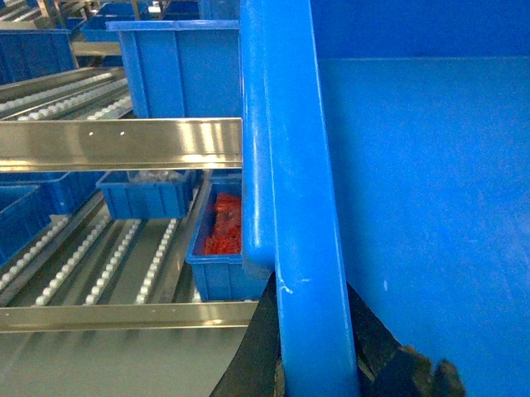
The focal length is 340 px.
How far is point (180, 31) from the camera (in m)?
0.540
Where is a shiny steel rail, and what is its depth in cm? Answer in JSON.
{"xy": [116, 142], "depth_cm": 62.9}
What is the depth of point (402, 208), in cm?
24.5
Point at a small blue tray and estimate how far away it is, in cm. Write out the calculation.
Pixel: (146, 194)
Endpoints: (104, 195), (190, 194)
Apparent span = √((190 − 104)² + (195 − 194)²) = 86 px
True span ≈ 33.7 cm
Distance = focal length × true span ÷ apparent span = 340 × 33.7 ÷ 86 = 133.2 cm
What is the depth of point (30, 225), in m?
1.266
